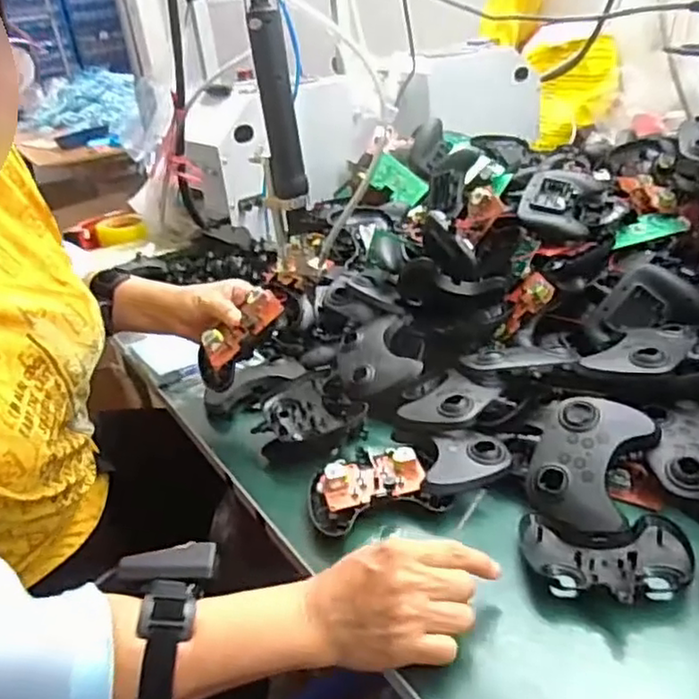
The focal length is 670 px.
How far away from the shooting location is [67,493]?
2.179ft

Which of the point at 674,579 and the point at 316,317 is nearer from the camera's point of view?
the point at 674,579

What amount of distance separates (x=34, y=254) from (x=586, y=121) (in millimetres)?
2293

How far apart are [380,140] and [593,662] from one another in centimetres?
87.0

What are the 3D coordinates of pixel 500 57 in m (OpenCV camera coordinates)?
(0.336, -0.652, 1.497)

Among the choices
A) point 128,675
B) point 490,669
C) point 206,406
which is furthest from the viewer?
point 206,406

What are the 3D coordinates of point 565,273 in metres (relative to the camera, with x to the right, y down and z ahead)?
(0.250, -0.088, 0.776)

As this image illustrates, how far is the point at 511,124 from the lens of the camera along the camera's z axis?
5.108ft

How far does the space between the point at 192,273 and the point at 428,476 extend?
71.4 centimetres

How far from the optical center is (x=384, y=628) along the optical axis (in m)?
0.438

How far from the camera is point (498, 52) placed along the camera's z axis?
1.496 m

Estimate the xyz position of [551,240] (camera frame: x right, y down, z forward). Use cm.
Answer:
(25.0, -13.4, 82.8)

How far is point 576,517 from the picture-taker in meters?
0.548

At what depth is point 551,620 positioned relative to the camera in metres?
0.494

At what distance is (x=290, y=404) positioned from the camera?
2.399 ft

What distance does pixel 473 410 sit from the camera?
63.5 cm

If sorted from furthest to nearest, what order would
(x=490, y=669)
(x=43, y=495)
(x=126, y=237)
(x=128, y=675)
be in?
(x=126, y=237) > (x=43, y=495) > (x=490, y=669) > (x=128, y=675)

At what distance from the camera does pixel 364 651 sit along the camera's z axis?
0.449 m

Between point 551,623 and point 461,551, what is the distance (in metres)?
0.089

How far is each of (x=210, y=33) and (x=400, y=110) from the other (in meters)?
0.467

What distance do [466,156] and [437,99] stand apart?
1.945 ft

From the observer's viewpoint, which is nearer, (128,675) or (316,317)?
(128,675)
